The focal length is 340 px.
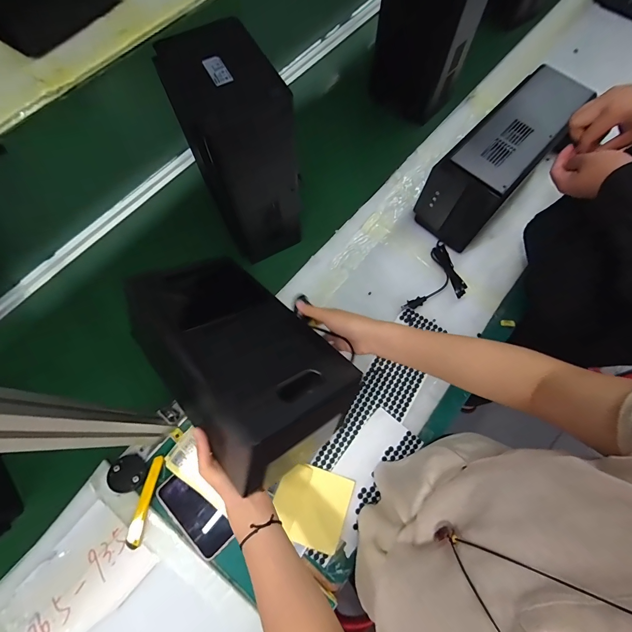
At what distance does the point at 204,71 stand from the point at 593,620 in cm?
64.6

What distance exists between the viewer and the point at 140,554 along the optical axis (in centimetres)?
55.4

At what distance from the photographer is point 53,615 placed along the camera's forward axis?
527 millimetres

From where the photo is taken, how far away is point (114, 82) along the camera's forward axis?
1.050 m

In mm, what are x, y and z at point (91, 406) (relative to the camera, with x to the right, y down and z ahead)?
(-279, 112, 417)

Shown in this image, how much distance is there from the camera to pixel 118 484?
57.3 cm

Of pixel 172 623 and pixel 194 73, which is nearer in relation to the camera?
pixel 194 73

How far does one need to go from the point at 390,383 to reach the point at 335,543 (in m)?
0.292

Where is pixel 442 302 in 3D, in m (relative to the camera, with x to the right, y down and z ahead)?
(0.267, -0.029, 0.712)

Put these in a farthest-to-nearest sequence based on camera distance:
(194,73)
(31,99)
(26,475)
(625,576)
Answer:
(31,99), (26,475), (194,73), (625,576)

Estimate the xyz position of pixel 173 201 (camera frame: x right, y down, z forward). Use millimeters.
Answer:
(-320, -256, 752)

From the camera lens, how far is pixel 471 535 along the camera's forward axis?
27.7cm

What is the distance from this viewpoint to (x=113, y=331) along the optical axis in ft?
2.687

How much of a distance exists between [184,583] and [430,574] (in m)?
0.460

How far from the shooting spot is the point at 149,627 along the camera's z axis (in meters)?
0.526

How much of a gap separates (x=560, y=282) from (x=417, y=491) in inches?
15.03

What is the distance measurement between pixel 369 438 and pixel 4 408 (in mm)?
524

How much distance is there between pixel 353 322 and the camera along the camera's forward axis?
465mm

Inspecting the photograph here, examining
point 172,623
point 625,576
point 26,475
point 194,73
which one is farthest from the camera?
point 26,475

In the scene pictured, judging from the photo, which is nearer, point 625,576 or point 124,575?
point 625,576

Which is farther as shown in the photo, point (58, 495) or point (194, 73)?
point (58, 495)

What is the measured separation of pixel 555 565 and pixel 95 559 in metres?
0.661

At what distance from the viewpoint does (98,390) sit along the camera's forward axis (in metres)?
0.795
